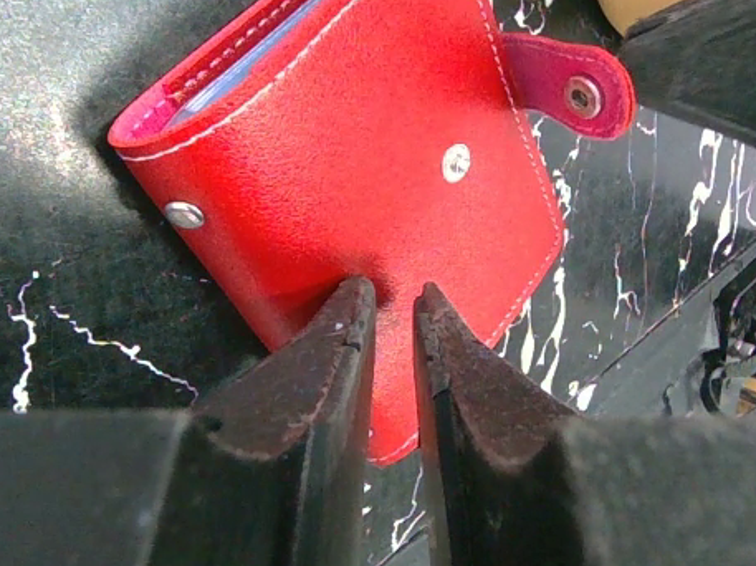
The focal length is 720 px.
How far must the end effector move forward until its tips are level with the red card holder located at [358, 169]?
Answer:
approximately 11mm
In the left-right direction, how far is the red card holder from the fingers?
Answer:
left 6mm
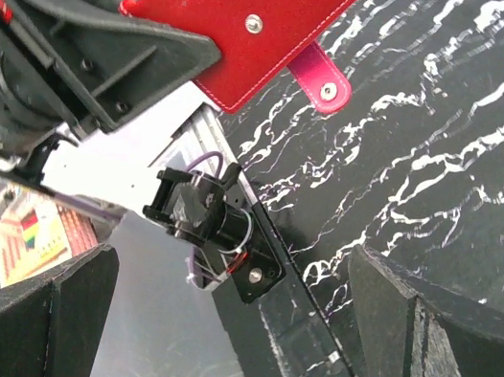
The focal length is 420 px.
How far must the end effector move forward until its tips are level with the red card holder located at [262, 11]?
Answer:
approximately 114mm
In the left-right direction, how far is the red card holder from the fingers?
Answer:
right 14mm
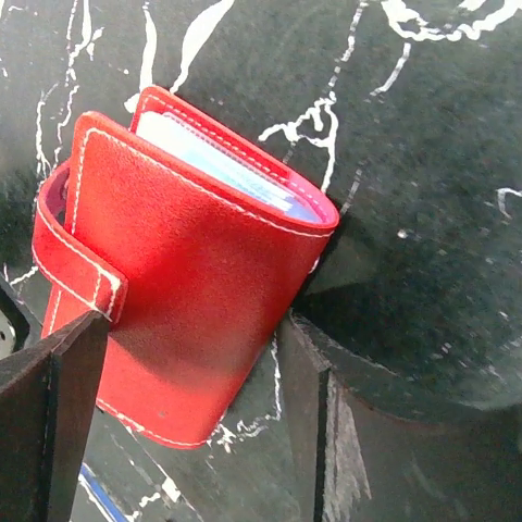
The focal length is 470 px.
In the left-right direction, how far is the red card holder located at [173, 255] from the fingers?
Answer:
left 3mm
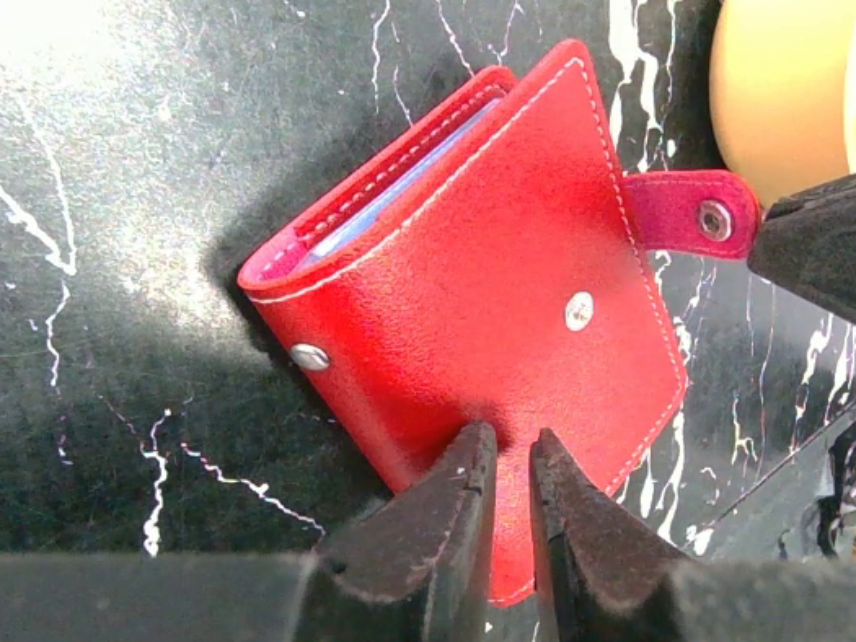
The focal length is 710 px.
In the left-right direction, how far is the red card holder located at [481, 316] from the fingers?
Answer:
left 5mm
